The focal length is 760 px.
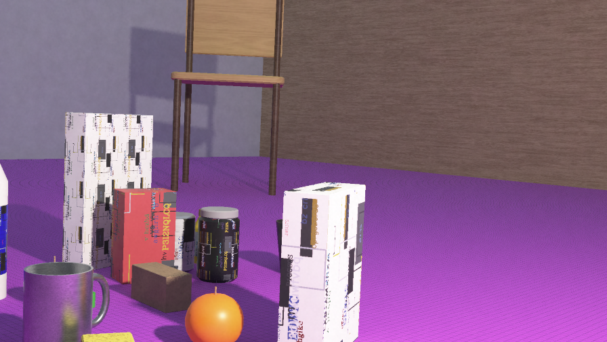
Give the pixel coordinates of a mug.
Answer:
(61, 301)

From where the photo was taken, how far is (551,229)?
7.642ft

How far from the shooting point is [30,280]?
921 millimetres

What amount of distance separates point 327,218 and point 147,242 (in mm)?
552

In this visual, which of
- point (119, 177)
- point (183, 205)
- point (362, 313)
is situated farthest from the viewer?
point (183, 205)

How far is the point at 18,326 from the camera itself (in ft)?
3.492

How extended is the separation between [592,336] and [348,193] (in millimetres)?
463

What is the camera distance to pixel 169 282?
3.820 feet

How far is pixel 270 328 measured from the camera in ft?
3.642

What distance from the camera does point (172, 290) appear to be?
3.836 ft

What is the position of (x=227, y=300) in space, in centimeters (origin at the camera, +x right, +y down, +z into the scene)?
(-9.9, 16.9, 99.2)

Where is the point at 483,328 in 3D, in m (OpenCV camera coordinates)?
(0.275, 0.241, 1.158)

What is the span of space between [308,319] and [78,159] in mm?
680

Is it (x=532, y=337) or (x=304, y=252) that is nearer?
(x=304, y=252)

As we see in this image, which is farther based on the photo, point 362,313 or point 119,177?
point 119,177

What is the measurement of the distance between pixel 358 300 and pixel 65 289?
0.396 meters

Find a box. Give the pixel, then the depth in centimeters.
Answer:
(321, 262), 91.4 centimeters

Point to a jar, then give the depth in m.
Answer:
(218, 244), 1.377 m

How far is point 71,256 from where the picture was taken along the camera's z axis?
1433mm

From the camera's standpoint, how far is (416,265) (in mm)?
1641
